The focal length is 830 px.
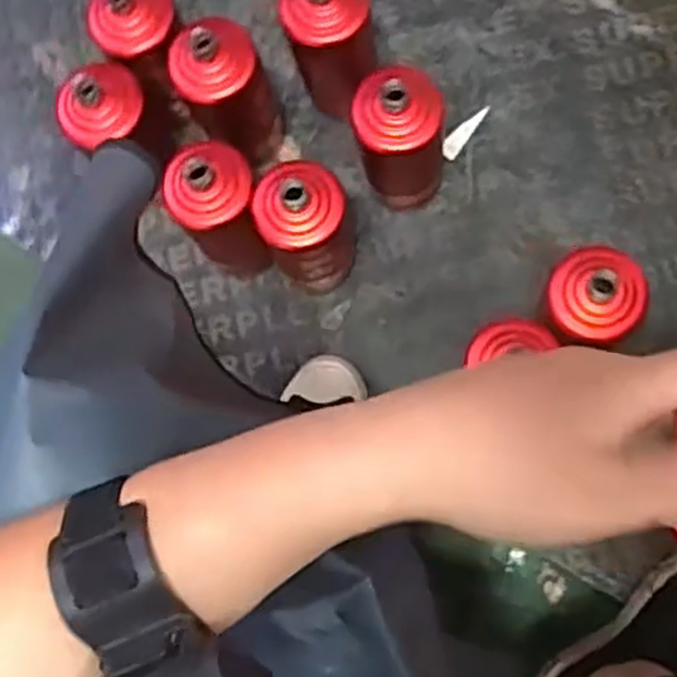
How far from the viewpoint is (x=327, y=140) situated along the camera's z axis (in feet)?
3.034

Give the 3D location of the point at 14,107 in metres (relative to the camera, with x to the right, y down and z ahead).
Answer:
(-0.370, -0.262, 0.974)

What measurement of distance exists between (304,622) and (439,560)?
0.565 m

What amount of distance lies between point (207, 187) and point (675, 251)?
0.476m

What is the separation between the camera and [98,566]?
0.264 metres

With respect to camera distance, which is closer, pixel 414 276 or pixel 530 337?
pixel 530 337

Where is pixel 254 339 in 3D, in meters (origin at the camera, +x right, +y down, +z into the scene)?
(-0.089, 0.003, 0.884)

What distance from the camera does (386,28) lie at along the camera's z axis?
0.940 meters

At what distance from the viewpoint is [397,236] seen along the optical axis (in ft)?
2.904

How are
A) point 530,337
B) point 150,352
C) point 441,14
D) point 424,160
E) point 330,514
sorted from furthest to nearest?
1. point 441,14
2. point 424,160
3. point 530,337
4. point 150,352
5. point 330,514

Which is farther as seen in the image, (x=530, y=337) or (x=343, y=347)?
(x=343, y=347)

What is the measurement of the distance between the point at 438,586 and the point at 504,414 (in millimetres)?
729

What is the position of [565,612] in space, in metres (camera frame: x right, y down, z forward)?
(0.253, 0.305, 0.899)

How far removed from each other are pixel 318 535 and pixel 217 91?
0.601 m

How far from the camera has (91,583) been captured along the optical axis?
26.4 centimetres

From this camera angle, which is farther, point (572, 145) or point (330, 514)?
point (572, 145)

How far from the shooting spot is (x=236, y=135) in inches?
36.71

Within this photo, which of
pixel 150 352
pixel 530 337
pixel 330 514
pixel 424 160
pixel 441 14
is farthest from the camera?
pixel 441 14

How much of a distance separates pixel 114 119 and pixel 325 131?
0.250 meters

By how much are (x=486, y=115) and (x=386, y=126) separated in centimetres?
20.3

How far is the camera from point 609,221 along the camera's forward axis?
865 millimetres

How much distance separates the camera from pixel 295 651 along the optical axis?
1.342 feet

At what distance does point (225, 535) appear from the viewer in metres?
0.262
